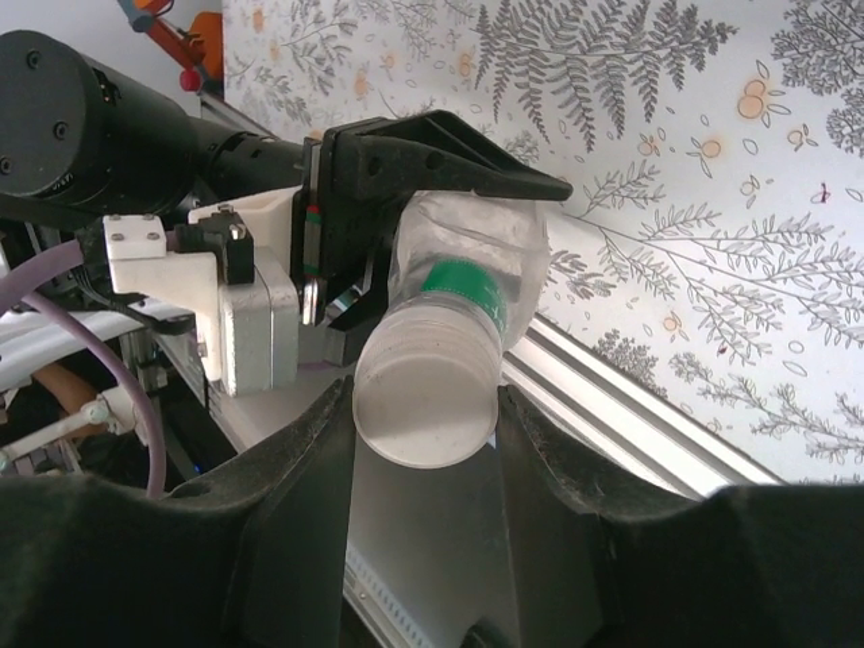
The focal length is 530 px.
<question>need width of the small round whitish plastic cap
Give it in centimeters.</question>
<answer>4 cm</answer>
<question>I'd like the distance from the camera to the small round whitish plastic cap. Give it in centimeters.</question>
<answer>13 cm</answer>
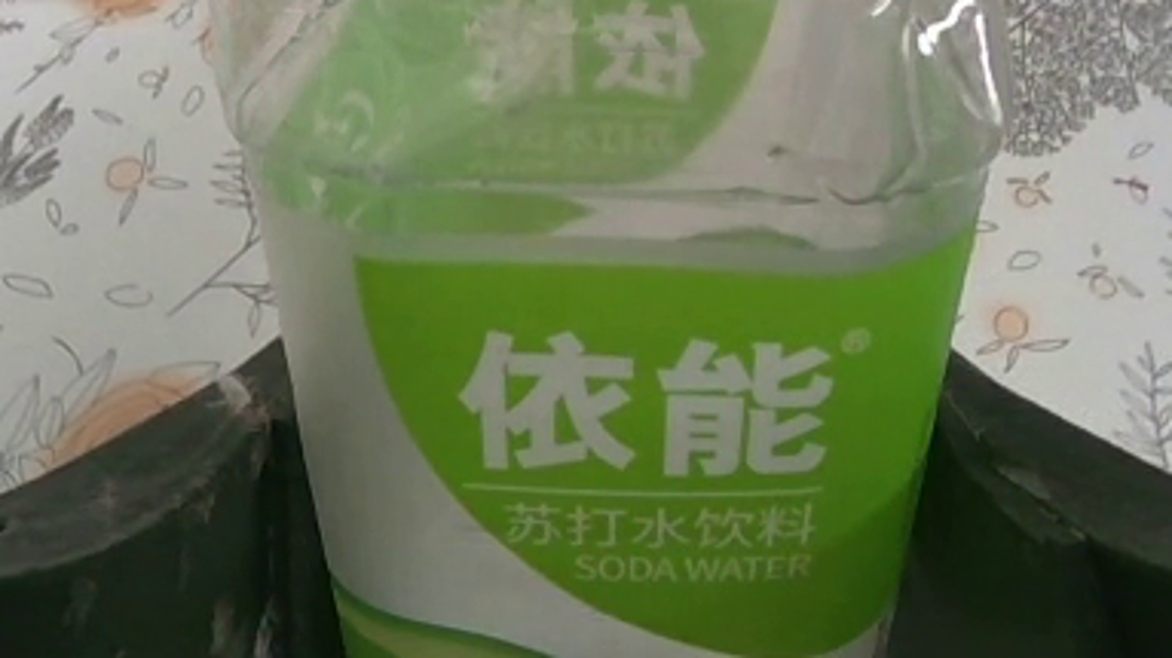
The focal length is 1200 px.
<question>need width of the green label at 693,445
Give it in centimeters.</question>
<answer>4 cm</answer>
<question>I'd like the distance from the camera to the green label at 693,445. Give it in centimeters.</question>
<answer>8 cm</answer>
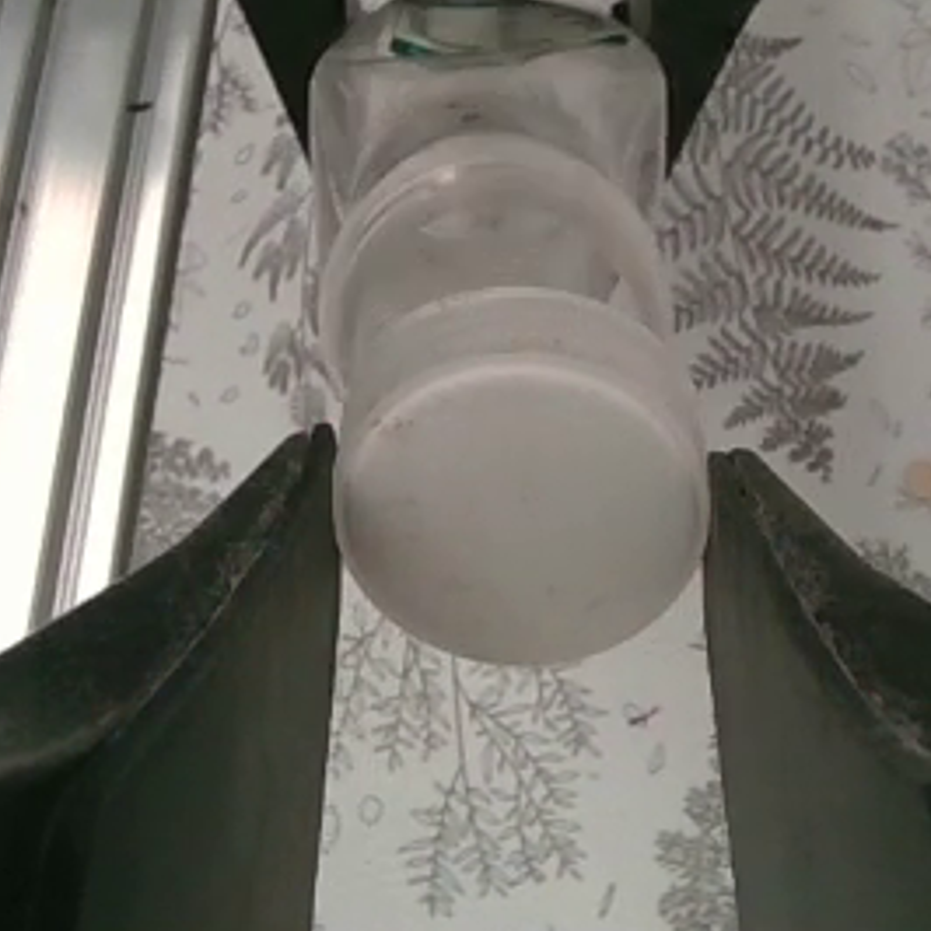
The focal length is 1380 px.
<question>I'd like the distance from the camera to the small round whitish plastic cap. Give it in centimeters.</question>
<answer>14 cm</answer>
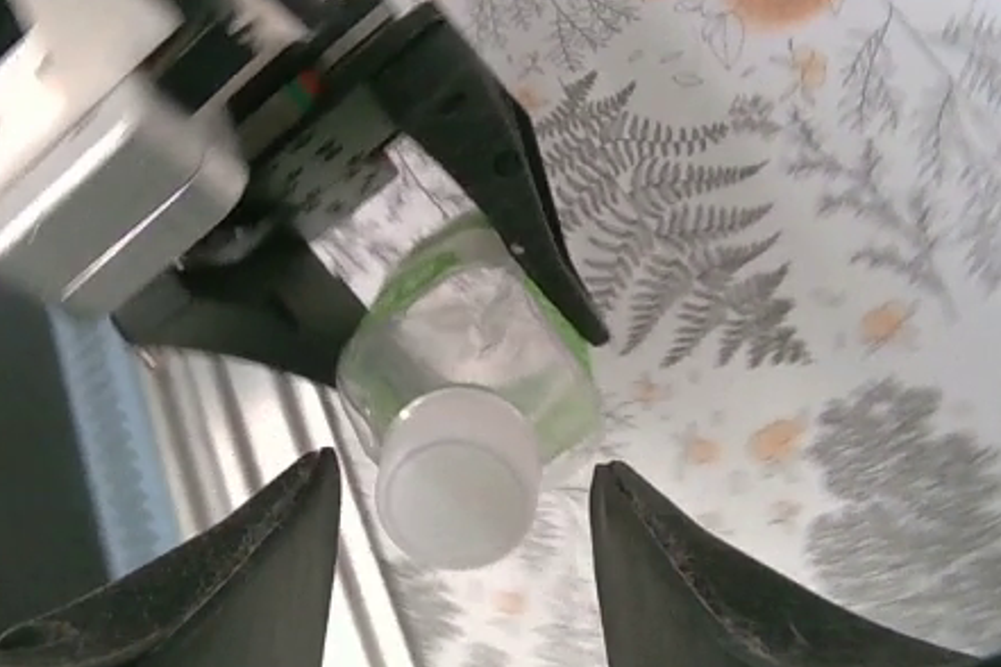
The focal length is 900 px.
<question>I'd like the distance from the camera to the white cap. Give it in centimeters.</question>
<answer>17 cm</answer>
